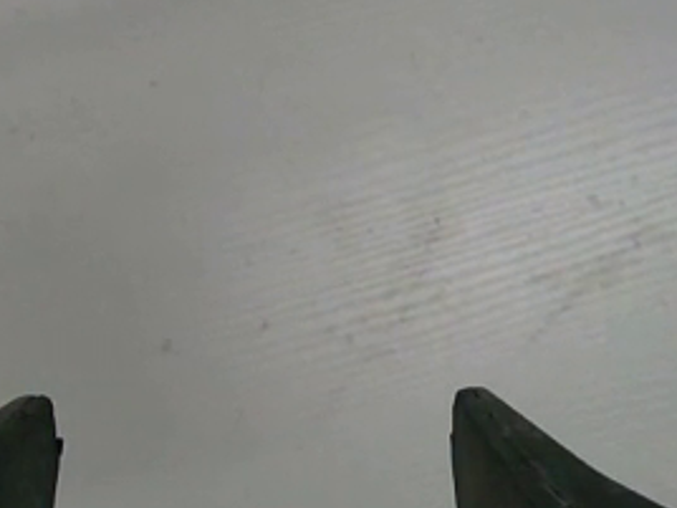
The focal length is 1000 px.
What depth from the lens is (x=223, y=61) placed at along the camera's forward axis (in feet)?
1.122

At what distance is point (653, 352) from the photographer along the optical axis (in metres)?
0.314

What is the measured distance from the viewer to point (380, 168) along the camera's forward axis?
0.331 m

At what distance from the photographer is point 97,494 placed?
0.312m

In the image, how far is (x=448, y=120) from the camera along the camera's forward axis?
33.4cm

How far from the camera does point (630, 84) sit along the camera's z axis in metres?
0.333

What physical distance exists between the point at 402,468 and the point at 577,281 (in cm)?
8.1

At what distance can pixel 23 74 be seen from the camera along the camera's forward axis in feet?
1.130

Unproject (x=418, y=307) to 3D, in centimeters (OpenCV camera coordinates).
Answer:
(2.5, 1.7, 32.1)

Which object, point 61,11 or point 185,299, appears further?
point 61,11

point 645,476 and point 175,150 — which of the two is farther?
point 175,150

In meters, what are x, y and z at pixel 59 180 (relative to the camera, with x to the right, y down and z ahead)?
(-0.095, -0.025, 0.335)

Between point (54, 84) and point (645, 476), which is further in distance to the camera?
point (54, 84)

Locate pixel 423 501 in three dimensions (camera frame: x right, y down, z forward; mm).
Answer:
(26, 76, 307)

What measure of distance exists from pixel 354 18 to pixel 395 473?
0.500 feet

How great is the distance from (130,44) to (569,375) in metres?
0.184

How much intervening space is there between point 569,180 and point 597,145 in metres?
0.015

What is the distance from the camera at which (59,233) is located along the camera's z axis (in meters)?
0.331

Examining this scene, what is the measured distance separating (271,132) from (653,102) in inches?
4.93

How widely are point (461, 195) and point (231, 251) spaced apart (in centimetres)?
7.7

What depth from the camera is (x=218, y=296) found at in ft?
1.064
